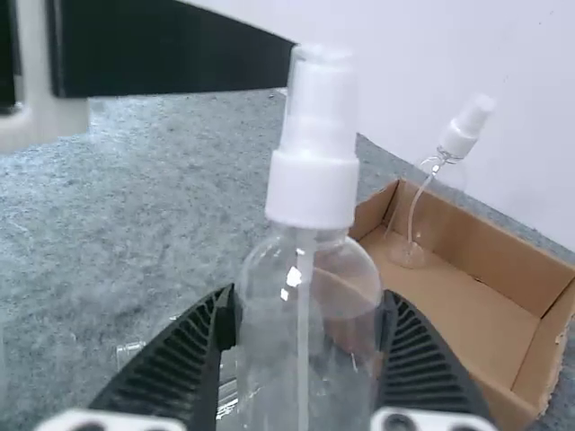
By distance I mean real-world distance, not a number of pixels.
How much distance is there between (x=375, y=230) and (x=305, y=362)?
359 mm

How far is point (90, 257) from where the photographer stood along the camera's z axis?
0.336 metres

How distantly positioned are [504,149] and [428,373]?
20.00 inches

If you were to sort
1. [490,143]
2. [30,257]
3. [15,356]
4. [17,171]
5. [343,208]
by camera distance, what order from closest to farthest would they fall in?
[343,208]
[15,356]
[30,257]
[17,171]
[490,143]

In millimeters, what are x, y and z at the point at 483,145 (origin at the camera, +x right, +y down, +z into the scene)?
(248, -93, 536)

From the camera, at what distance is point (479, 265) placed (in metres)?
0.412

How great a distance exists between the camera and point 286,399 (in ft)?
0.388

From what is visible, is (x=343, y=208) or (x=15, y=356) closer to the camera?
(x=343, y=208)

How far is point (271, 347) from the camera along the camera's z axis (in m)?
0.116

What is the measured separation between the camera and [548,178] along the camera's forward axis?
1.633 feet

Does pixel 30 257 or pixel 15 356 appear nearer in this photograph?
pixel 15 356

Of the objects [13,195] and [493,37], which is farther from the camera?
[493,37]

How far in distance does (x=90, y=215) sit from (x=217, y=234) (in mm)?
119

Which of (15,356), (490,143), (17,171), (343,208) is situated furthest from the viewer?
(490,143)

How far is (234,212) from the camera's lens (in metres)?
0.435

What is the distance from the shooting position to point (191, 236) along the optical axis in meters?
0.390

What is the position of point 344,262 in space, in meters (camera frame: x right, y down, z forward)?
(0.014, 0.013, 0.114)

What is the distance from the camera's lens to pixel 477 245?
0.404 m

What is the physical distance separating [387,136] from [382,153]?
29 millimetres

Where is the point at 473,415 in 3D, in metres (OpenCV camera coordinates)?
(0.033, 0.037, 0.076)

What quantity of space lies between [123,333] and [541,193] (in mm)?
496

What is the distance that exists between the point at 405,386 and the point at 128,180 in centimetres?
41.9

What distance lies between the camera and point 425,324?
105 millimetres
